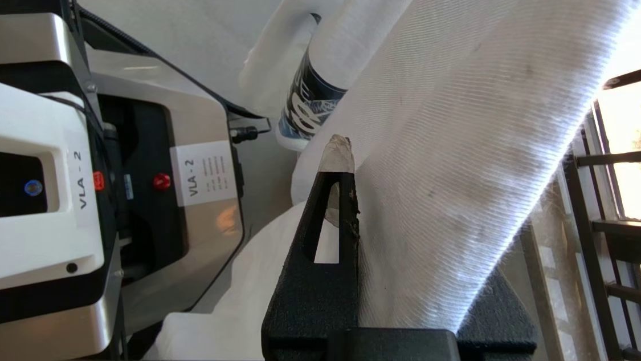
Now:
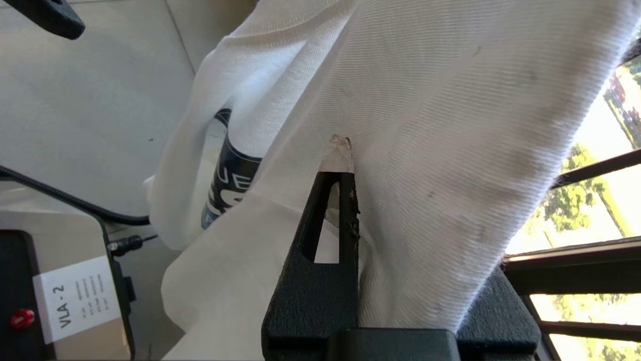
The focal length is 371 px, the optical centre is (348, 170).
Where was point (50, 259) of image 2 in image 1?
[184, 134]
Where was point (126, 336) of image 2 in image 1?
[240, 215]
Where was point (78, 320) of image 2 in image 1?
[203, 193]
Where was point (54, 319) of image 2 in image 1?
[185, 187]
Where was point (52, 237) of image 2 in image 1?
[185, 116]
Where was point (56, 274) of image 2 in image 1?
[187, 149]
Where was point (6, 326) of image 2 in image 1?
[150, 185]
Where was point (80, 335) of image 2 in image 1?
[204, 205]
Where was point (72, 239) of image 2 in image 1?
[201, 121]
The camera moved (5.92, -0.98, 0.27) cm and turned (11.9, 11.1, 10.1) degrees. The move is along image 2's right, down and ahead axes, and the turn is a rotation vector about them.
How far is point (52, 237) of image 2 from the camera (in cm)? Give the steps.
Match in image 1: (185, 116)
Lens distortion: too large to triangulate
Estimated depth ≈ 54.7 cm
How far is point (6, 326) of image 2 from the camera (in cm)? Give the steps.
Match in image 1: (150, 185)
Lens distortion: too large to triangulate
Estimated depth ≈ 49.9 cm
